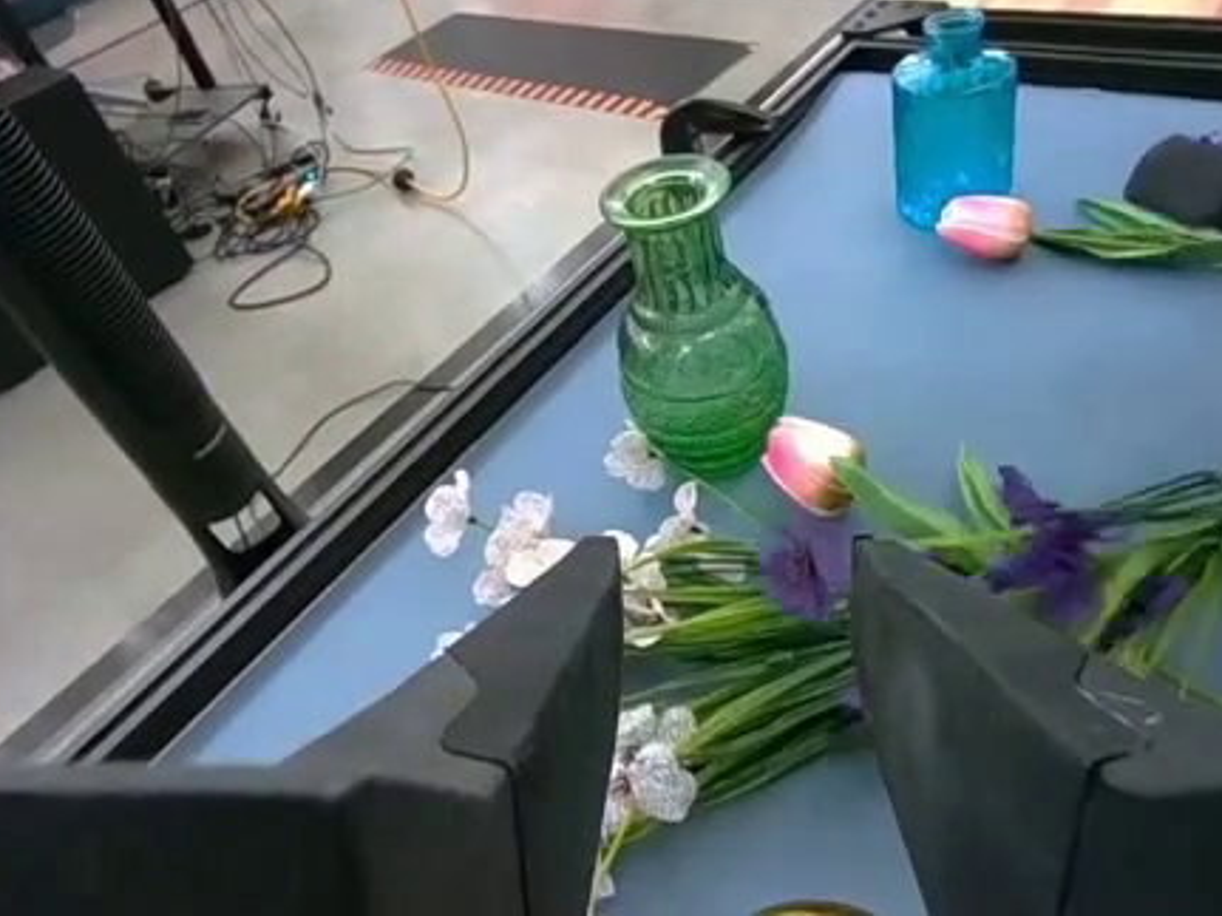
If a caption for this image read 'the blue vase at 951,77 is on the right, the green vase at 707,367 is on the left', would the caption contain an error?
no
To avoid crossing, the arm entering from the image's right edge should take which object, the blue vase at 951,77 or the green vase at 707,367?
the blue vase
